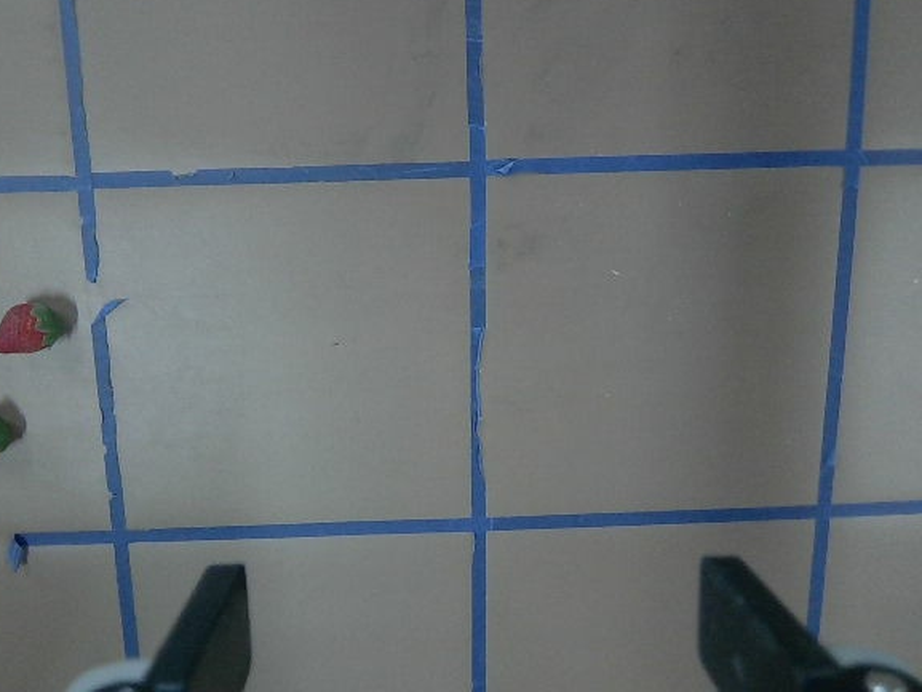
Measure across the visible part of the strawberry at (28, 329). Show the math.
Real size: about 2.9 cm
Opposite edges: (28, 304), (28, 352)
Size in the image = 352 - 304 = 48 px
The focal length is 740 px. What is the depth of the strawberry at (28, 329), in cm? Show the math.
Depth = focal length * real size / size in the image = 740 * 2.9 / 48 = 44.7 cm
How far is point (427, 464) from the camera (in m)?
0.500
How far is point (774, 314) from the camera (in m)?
0.484
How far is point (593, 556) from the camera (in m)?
0.517
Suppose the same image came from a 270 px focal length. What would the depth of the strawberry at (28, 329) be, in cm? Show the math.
Depth = focal length * real size / size in the image = 270 * 2.9 / 48 = 16.3 cm
